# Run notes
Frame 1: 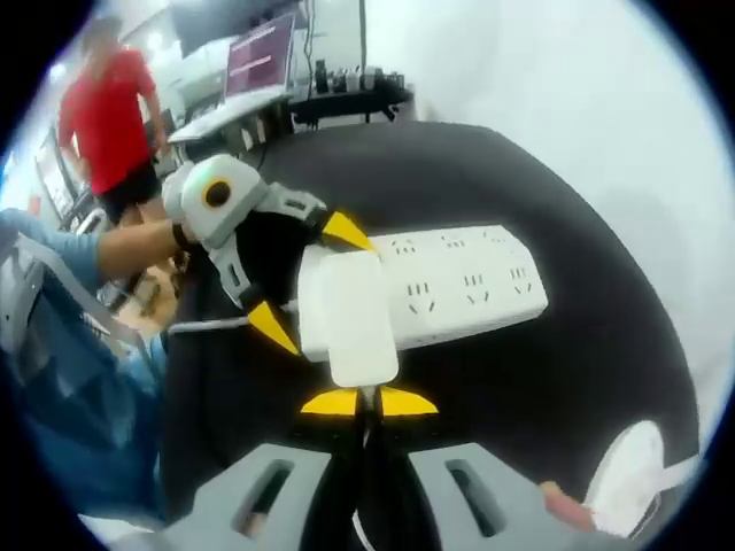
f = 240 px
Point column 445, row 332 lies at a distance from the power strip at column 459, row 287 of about 0.036 m.
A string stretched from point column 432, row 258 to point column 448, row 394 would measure 0.105 m.
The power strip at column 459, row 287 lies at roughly 0.173 m from the camera.
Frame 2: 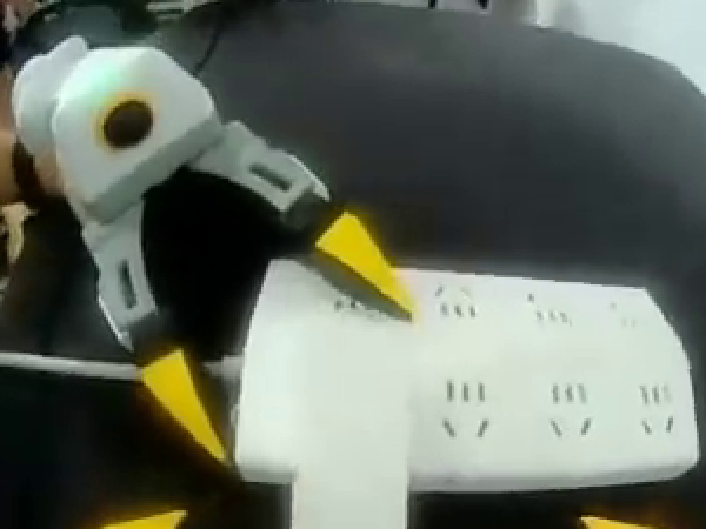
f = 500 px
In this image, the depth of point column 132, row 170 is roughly 0.198 m.
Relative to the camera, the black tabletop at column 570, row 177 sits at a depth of 0.342 m.
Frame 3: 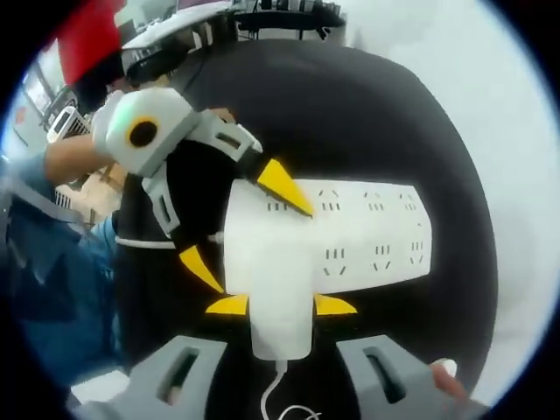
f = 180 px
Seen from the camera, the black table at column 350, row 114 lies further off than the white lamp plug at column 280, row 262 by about 0.138 m.
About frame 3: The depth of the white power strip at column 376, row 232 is 0.148 m.
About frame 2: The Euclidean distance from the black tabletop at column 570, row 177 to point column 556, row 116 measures 0.095 m.
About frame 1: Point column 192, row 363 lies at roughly 0.168 m from the camera.
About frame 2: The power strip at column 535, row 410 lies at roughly 0.182 m from the camera.
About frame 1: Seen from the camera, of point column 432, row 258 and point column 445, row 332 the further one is point column 432, row 258.
